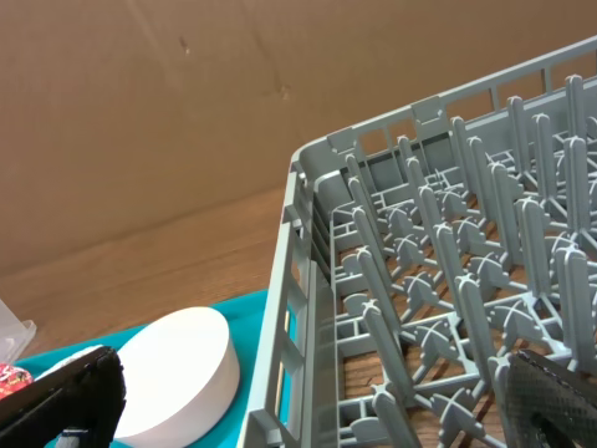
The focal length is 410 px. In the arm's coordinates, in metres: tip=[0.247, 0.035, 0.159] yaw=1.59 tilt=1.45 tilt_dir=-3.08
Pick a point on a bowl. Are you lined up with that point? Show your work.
Bowl: at (173, 372)
Going straight down, the gripper lands: below the picture
Offset right in the picture ≈ -0.165 m
Offset up in the picture ≈ 0.136 m
Picture right, in the arm's axes = (cos(yaw), sin(yaw)) = (cos(1.59), sin(1.59)) = (-0.019, 1.000)
Picture up, in the arm's axes = (-sin(yaw), cos(yaw)) = (-1.000, -0.019)
Move = offset right * picture right + offset up * picture up = -0.165 * (-0.019, 1.000) + 0.136 * (-1.000, -0.019) = (-0.133, -0.168) m
Target = tip + move = (0.247, 0.035) + (-0.133, -0.168) = (0.114, -0.133) m
Length of the move = sqrt((-0.133)^2 + (-0.168)^2) = 0.214 m
Lined up (within 0.02 m)? 0.214 >= 0.02, so no
